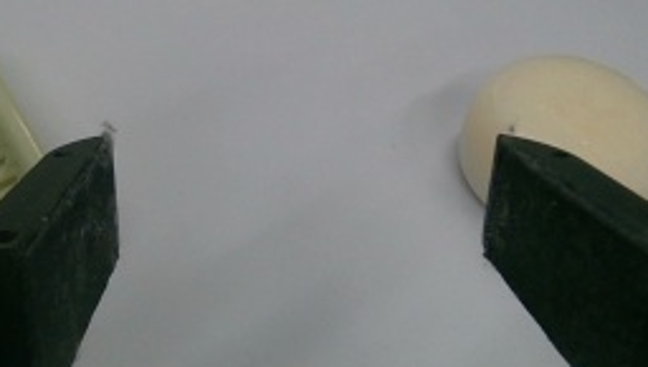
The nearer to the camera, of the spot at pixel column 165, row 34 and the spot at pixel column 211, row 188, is the spot at pixel column 211, row 188.
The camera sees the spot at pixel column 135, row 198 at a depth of 18.8cm.
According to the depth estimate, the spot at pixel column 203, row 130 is 21.0cm from the camera.
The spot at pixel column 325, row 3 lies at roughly 26.4cm from the camera.
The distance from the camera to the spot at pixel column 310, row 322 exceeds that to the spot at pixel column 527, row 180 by 8.1cm.
